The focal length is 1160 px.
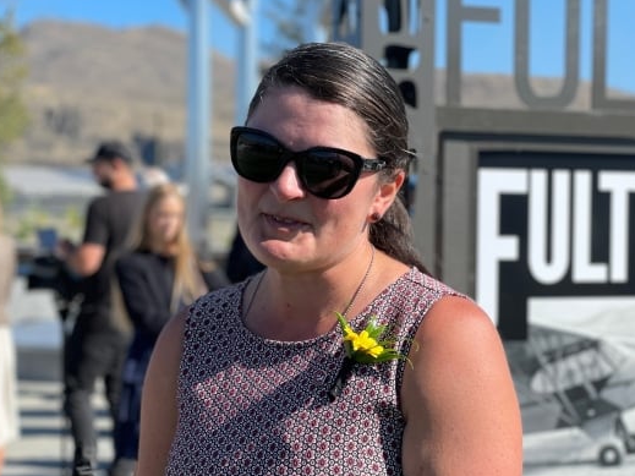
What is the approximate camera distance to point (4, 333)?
20.9ft

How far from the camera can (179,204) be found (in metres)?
5.71

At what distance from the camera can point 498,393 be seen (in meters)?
1.59

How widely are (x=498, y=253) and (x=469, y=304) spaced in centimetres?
138

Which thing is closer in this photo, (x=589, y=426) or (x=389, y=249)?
(x=389, y=249)

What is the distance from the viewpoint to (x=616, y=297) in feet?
10.4

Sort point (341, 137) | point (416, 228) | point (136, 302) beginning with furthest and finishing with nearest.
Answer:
1. point (136, 302)
2. point (416, 228)
3. point (341, 137)

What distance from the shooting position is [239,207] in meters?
1.76

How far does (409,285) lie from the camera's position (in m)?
1.76

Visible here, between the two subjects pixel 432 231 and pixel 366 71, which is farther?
pixel 432 231

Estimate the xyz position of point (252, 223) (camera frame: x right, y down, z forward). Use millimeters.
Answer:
(-96, -22, 1728)

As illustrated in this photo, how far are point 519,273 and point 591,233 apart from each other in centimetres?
23

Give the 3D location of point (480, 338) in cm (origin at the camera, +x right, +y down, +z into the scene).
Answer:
(23, 14, 162)

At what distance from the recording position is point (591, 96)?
318 cm

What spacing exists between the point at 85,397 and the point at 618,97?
168 inches

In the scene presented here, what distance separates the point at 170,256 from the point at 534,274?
118 inches

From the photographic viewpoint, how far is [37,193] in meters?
63.9

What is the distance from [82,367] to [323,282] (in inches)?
203

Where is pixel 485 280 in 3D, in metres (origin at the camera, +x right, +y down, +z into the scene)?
(0.44, 0.11, 3.06)

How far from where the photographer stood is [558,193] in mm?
3100

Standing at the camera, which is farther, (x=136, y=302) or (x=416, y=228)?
(x=136, y=302)

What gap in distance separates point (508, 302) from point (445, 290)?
1.36 meters

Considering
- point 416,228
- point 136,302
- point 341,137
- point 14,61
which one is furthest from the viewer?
point 14,61
